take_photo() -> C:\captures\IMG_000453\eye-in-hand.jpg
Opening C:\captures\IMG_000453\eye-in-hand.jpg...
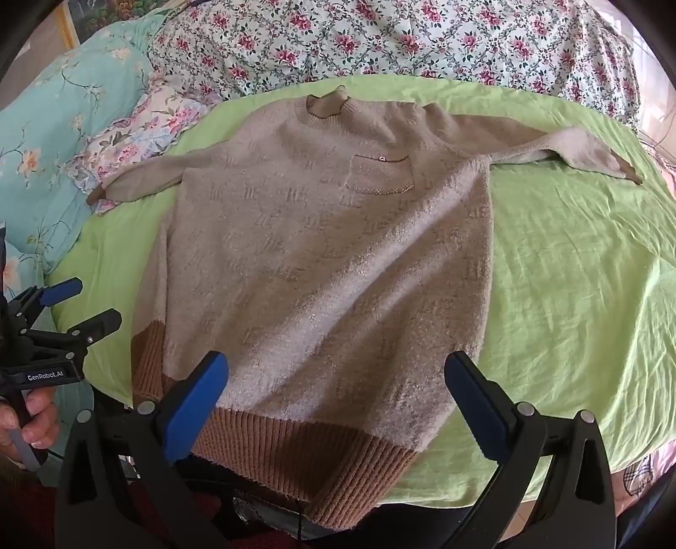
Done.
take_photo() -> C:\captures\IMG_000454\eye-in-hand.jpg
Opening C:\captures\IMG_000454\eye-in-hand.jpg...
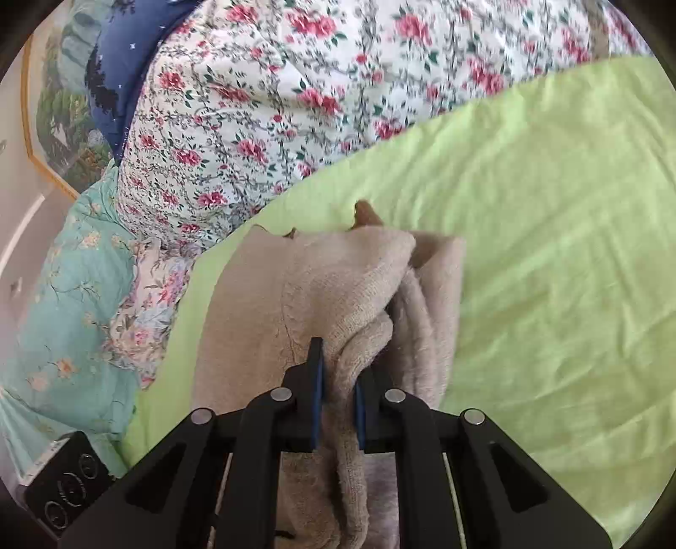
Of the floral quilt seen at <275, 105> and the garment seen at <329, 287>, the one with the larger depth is the floral quilt.
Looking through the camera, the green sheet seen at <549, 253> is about 115mm away.
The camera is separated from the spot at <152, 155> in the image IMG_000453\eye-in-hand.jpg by 491mm.
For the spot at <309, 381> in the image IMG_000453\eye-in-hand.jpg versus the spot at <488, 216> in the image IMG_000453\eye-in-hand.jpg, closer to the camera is the spot at <309, 381> in the image IMG_000453\eye-in-hand.jpg.
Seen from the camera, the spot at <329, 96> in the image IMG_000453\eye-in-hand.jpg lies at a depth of 391mm.
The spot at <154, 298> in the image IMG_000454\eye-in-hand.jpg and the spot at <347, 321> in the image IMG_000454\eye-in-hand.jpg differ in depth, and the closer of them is the spot at <347, 321> in the image IMG_000454\eye-in-hand.jpg.
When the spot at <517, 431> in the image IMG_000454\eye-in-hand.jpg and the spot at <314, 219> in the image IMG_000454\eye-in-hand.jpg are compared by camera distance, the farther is the spot at <314, 219> in the image IMG_000454\eye-in-hand.jpg.
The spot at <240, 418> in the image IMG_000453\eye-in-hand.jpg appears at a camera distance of 157mm.
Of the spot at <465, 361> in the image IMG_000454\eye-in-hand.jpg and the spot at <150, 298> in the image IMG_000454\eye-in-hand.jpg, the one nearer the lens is the spot at <465, 361> in the image IMG_000454\eye-in-hand.jpg.
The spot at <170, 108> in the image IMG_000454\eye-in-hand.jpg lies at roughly 277mm from the camera.
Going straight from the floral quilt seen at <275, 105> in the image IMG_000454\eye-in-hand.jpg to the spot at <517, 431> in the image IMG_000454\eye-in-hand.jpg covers 389mm.
